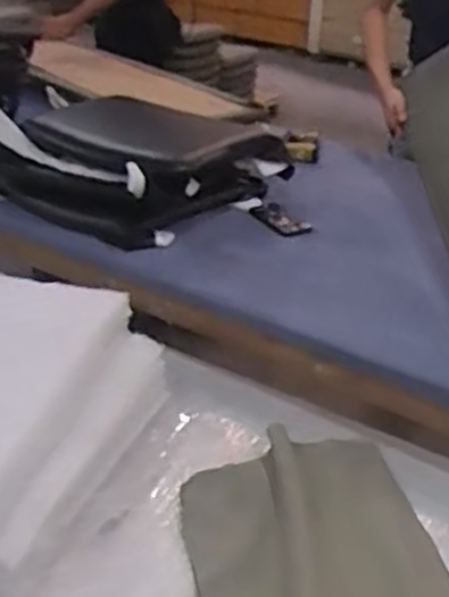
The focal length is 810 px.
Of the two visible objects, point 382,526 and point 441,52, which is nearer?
point 382,526

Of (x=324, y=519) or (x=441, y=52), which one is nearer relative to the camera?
(x=324, y=519)

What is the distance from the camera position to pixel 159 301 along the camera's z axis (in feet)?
5.40

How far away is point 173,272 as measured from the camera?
1651 millimetres

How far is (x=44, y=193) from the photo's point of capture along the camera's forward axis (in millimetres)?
1758

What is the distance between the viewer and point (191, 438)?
1.32m

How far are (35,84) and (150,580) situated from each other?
1.44 m

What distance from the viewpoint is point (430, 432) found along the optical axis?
136.0 cm

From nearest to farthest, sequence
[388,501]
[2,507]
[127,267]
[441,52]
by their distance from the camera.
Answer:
[2,507]
[388,501]
[127,267]
[441,52]

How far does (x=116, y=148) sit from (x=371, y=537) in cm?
100.1

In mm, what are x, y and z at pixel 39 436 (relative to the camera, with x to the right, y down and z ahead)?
(-273, 205, 1210)

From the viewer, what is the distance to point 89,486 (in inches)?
47.19

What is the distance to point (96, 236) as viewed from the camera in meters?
1.74

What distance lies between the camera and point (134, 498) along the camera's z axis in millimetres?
1200

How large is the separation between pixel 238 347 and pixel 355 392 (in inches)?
10.25

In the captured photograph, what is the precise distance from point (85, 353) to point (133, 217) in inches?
15.58

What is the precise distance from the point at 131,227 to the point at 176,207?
0.338ft

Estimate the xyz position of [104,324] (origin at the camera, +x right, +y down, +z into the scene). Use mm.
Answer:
(-211, 46, 1447)

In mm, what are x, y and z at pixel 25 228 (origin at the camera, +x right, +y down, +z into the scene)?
(-429, -149, 1801)

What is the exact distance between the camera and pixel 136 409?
1337 millimetres

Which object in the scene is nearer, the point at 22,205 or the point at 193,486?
the point at 193,486

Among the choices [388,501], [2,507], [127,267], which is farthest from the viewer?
[127,267]

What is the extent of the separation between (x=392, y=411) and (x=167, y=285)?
52.3cm
